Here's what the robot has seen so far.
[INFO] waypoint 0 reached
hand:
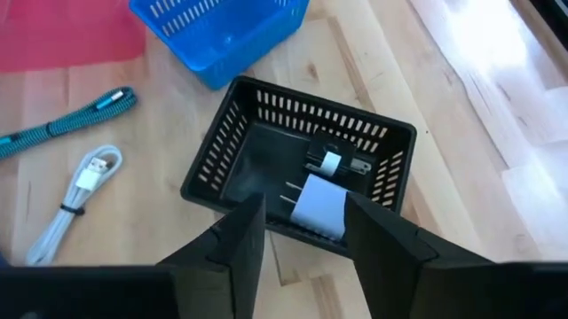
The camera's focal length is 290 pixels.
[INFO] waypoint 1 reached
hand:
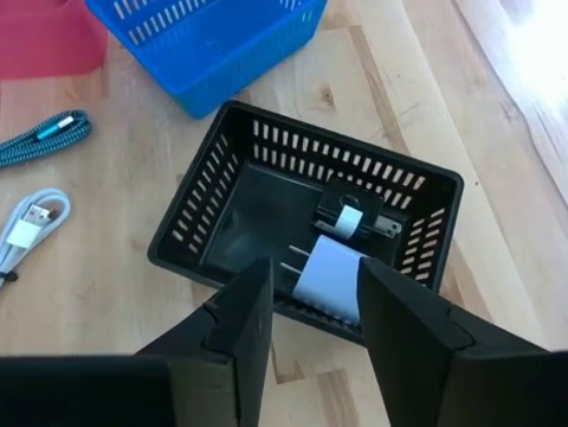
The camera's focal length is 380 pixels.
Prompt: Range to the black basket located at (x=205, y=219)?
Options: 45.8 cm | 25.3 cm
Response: 25.3 cm

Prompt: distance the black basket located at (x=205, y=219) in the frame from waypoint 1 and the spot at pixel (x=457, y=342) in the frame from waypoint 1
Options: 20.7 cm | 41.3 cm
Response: 20.7 cm

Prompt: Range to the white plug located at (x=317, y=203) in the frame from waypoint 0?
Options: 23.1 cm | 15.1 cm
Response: 23.1 cm

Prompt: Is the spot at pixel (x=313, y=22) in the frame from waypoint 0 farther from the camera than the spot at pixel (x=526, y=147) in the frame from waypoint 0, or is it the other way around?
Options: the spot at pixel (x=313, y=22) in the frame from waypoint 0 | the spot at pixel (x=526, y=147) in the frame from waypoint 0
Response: the spot at pixel (x=313, y=22) in the frame from waypoint 0

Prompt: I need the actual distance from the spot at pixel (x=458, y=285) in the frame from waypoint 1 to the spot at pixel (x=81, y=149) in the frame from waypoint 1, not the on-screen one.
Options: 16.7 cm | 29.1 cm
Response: 29.1 cm

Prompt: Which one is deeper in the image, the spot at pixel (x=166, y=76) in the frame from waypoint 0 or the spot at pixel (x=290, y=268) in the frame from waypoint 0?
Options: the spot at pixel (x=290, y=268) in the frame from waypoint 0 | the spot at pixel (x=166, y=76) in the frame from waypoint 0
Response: the spot at pixel (x=166, y=76) in the frame from waypoint 0

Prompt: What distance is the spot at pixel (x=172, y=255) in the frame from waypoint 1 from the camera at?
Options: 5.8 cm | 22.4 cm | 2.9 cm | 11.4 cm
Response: 22.4 cm

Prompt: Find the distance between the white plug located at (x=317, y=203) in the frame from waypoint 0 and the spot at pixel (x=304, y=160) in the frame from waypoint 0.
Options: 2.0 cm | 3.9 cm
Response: 3.9 cm

